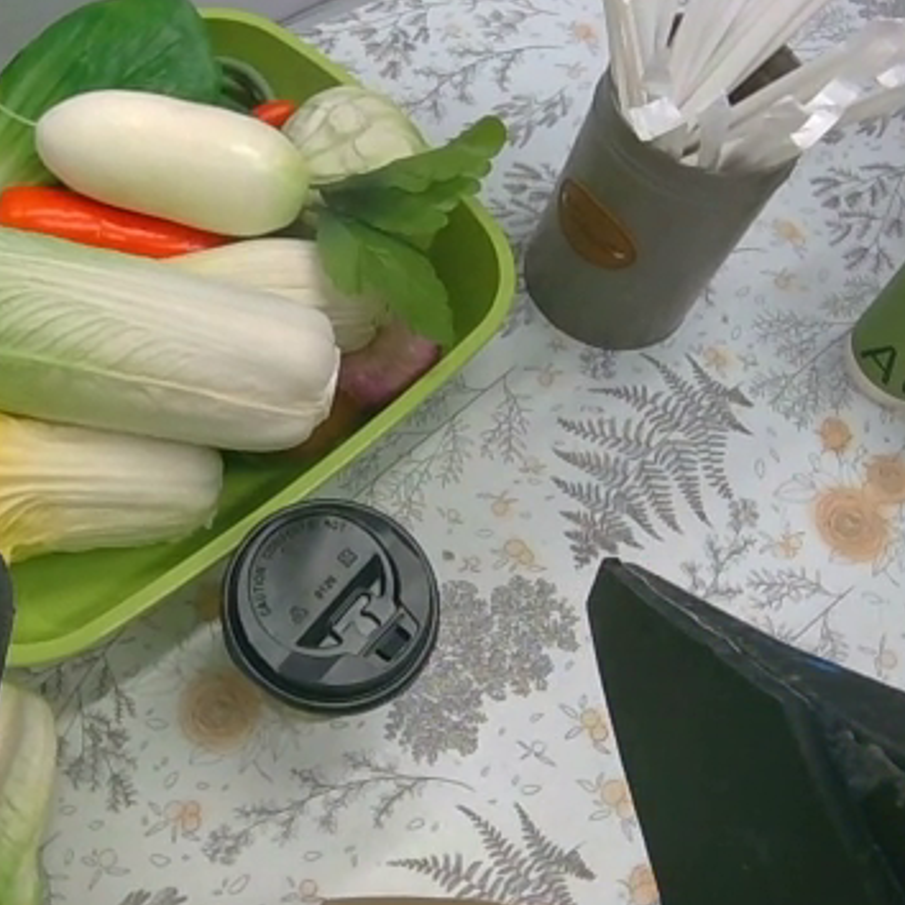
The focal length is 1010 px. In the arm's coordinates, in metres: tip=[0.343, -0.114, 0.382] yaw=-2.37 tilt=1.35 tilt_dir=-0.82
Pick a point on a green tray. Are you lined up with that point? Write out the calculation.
Green tray: at (77, 599)
Spot straight below the gripper: (246, 846)
Offset right in the picture: about -0.088 m
Offset up in the picture: about 0.112 m
Picture right, in the arm's axes = (cos(yaw), sin(yaw)) = (cos(-2.37), sin(-2.37)) = (-0.717, -0.697)
Picture up, in the arm's axes = (-sin(yaw), cos(yaw)) = (0.697, -0.717)
Move = offset right * picture right + offset up * picture up = -0.088 * (-0.717, -0.697) + 0.112 * (0.697, -0.717) = (0.141, -0.019) m
New position = tip + move = (0.343, -0.114) + (0.141, -0.019) = (0.484, -0.133) m
Distance to move = sqrt(0.141^2 + (-0.019)^2) = 0.142 m
Lined up (within 0.02 m)? 0.142 >= 0.02, so no
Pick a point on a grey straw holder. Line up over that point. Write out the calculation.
Grey straw holder: at (640, 228)
Spot straight below the gripper: (246, 846)
Offset right in the picture: about 0.186 m
Offset up in the picture: about 0.283 m
Picture right, in the arm's axes = (cos(yaw), sin(yaw)) = (cos(-2.37), sin(-2.37)) = (-0.717, -0.697)
Picture up, in the arm's axes = (-sin(yaw), cos(yaw)) = (0.697, -0.717)
Move = offset right * picture right + offset up * picture up = 0.186 * (-0.717, -0.697) + 0.283 * (0.697, -0.717) = (0.064, -0.333) m
New position = tip + move = (0.343, -0.114) + (0.064, -0.333) = (0.407, -0.447) m
Distance to move = sqrt(0.064^2 + (-0.333)^2) = 0.339 m
Lined up to begin with (within 0.02 m)? 0.339 >= 0.02, so no
